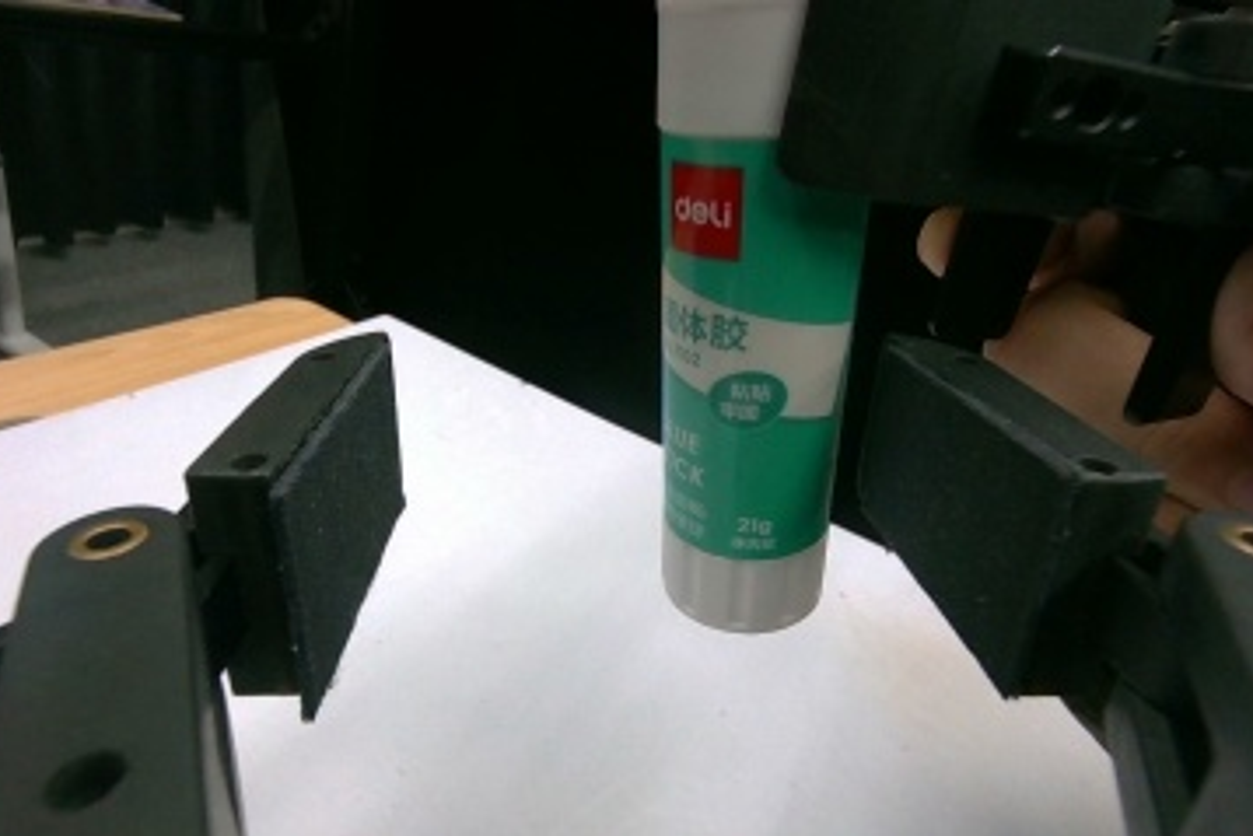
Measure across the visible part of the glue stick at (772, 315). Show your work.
Actual span ≈ 2.3 cm
Edge pixels: (664, 316), (853, 315)
Span in pixels = √((853 − 664)² + (316 − 315)²) = 189 px
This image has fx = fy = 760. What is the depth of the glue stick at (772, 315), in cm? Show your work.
Distance from the camera = focal length × actual span / span in pixels = 760 × 2.3 / 189 = 9.2 cm
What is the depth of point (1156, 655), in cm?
6.8
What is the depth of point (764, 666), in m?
0.326
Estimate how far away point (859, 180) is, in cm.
7.4
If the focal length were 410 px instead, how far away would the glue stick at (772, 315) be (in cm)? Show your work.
Distance from the camera = focal length × actual span / span in pixels = 410 × 2.3 / 189 = 5.0 cm
